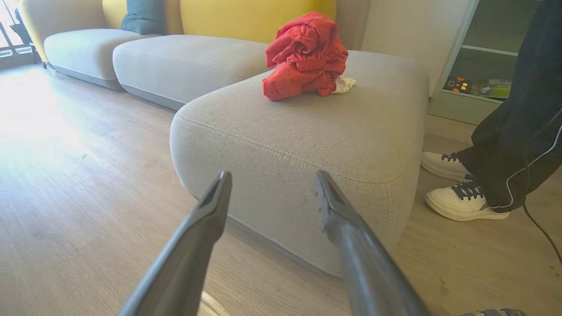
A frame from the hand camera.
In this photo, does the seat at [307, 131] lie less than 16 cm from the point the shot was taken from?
nope
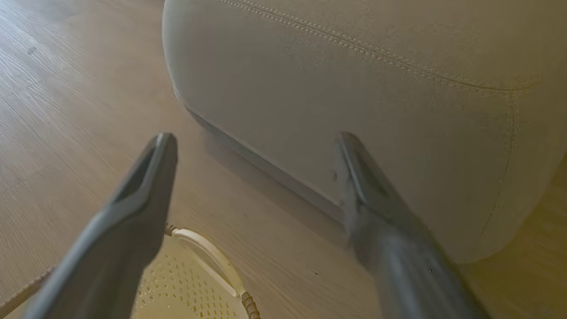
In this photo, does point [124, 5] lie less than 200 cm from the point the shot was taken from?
yep
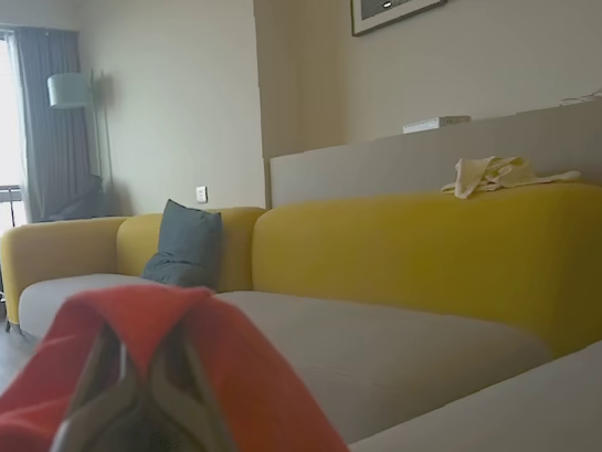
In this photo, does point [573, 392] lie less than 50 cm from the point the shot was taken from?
nope
